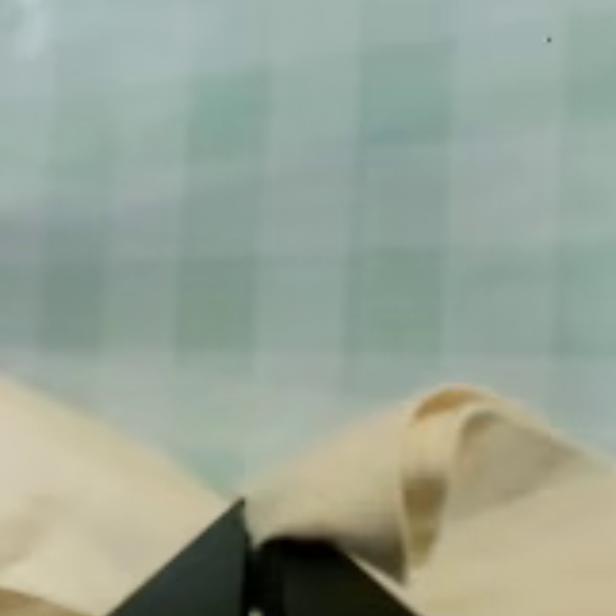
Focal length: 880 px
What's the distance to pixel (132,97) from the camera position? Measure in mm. 407
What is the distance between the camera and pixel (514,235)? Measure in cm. 32.7
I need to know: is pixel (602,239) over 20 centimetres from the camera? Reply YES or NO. YES
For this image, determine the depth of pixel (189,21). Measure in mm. 396
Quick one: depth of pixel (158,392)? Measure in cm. 38.5
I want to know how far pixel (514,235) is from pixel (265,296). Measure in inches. 4.1
